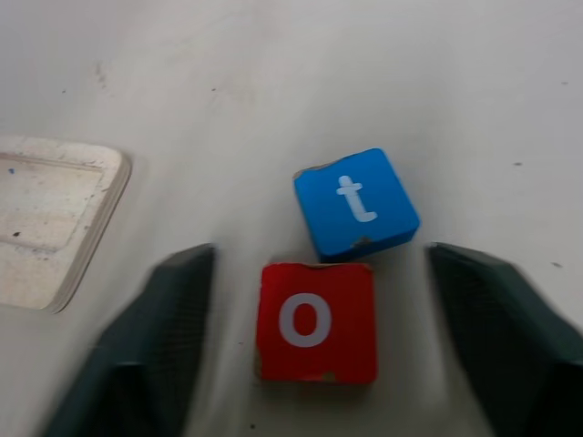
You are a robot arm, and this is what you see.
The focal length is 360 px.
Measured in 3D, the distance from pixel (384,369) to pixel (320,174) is 0.058 metres.
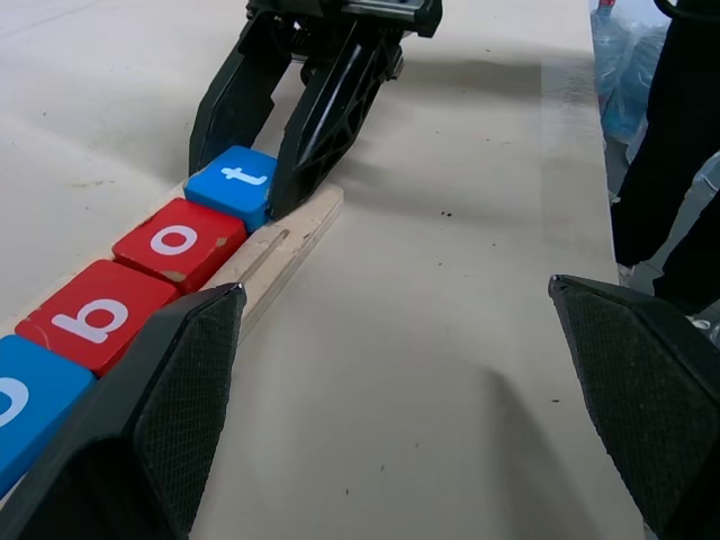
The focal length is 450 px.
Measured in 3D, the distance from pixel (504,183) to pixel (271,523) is 0.156 metres.
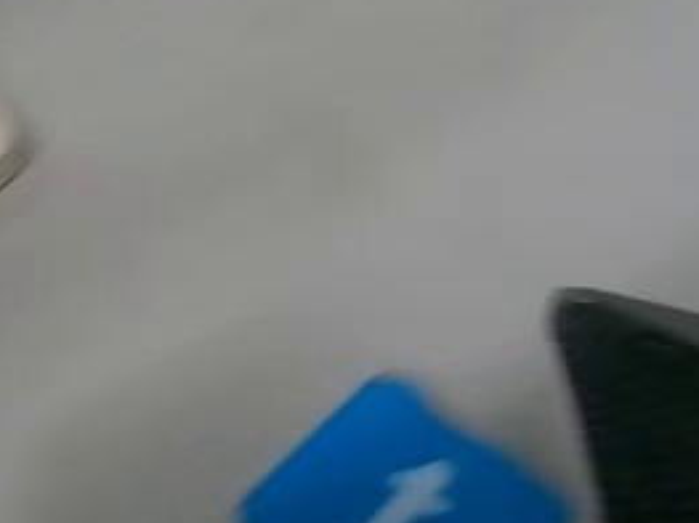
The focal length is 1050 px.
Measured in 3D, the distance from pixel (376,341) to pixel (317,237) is 0.021 metres.
